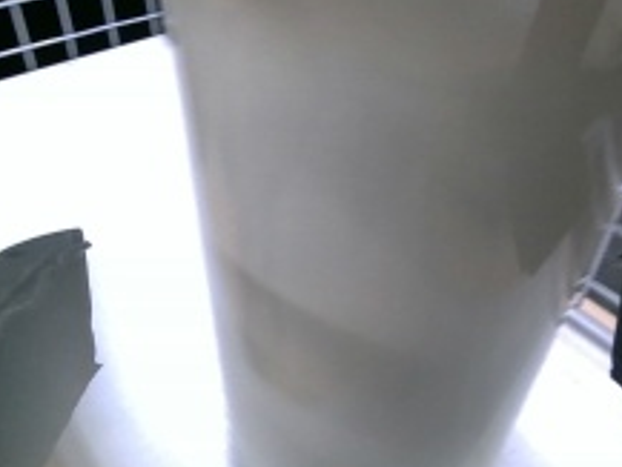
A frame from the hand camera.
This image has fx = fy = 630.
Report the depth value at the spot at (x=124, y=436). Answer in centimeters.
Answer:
17.3 centimeters
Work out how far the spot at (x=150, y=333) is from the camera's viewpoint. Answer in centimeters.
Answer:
20.1 centimeters
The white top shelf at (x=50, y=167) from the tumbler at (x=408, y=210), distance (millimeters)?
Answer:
220 millimeters
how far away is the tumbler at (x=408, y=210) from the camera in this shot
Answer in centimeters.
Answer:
9.5 centimeters
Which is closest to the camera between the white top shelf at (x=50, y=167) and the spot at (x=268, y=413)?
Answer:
the spot at (x=268, y=413)
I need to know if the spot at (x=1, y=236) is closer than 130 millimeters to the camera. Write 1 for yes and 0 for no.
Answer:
0
